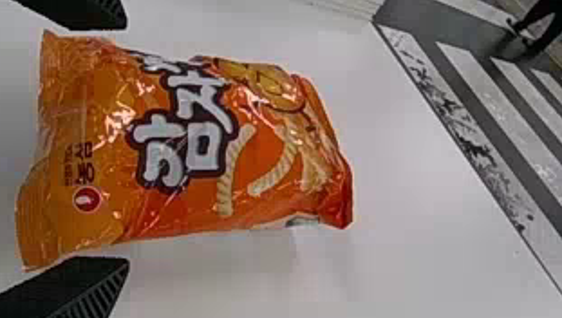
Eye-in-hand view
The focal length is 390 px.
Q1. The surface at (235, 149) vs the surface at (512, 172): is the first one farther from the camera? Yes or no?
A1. no

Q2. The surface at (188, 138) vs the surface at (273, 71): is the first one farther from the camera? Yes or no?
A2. no

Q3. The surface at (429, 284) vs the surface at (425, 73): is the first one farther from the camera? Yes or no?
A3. no

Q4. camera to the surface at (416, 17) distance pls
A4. approx. 340 cm

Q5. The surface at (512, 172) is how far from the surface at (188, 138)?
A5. approx. 273 cm

